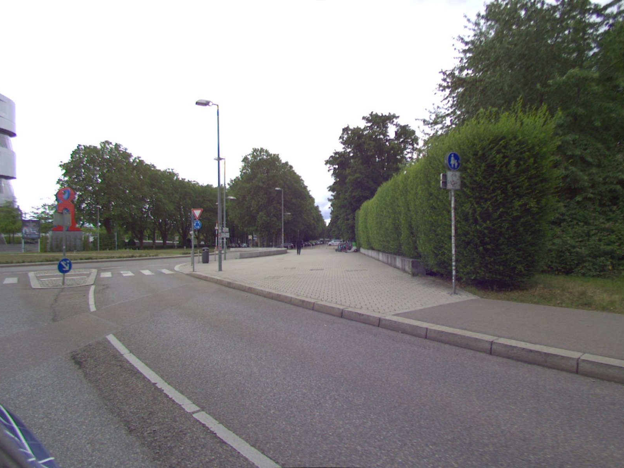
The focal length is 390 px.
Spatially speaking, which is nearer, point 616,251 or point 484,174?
point 484,174

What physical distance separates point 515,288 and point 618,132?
9531 millimetres

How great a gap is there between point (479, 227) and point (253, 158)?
245 ft

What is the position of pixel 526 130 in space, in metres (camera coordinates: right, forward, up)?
(4.77, 8.48, 2.23)

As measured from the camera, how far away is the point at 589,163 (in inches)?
519

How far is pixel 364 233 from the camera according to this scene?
93.6ft

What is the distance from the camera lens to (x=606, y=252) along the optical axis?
11.2 meters

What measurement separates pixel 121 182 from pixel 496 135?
273 feet

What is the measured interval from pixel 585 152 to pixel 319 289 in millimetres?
10112

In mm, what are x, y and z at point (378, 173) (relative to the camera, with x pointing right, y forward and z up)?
(7287, 42028, 6371)

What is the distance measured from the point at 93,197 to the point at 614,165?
8455 cm

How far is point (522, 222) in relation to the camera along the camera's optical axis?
28.2 feet

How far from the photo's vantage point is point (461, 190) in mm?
9483

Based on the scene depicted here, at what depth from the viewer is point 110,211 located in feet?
263

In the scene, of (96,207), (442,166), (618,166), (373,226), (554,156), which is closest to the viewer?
(554,156)

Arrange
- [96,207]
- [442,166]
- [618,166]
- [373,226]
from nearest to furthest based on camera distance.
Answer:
1. [442,166]
2. [618,166]
3. [373,226]
4. [96,207]

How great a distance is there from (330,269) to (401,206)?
3711 mm

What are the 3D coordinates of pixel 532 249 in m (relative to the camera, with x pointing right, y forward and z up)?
(5.01, 8.67, -0.35)

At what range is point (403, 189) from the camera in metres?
15.0

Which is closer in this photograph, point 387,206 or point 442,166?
point 442,166

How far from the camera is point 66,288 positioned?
41.0ft

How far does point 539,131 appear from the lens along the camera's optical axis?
8372 millimetres

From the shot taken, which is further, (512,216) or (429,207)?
(429,207)
